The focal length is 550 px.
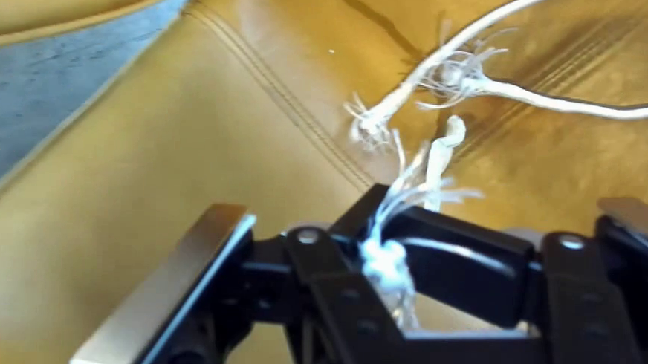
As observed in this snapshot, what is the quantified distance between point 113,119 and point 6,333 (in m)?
0.119

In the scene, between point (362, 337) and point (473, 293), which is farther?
point (473, 293)

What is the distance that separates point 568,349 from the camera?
8.6 cm

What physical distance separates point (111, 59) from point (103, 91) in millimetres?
423

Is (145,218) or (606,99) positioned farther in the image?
(606,99)

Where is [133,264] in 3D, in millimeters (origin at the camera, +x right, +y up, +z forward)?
(-88, -38, 249)

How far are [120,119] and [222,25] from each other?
114 mm

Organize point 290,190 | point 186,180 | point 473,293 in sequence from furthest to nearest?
point 290,190 → point 186,180 → point 473,293

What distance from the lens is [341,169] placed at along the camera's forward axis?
39.6cm

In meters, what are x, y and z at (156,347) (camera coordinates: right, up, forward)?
(-0.029, -0.028, 0.093)

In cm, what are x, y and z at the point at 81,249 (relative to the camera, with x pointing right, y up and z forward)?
(-10.6, -2.9, 23.3)

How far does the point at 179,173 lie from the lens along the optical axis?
292mm

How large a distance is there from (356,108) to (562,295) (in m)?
0.305

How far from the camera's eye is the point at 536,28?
366 millimetres

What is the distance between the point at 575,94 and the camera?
1.238ft

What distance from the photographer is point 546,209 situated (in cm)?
41.1

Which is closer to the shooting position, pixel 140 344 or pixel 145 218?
pixel 140 344

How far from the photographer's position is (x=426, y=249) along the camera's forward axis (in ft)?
0.466

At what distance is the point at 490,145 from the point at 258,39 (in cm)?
18.2

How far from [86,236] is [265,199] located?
12.1 centimetres

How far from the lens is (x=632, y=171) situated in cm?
38.9

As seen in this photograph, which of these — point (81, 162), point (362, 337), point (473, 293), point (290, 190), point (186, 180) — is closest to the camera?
point (362, 337)

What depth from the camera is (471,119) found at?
397 mm
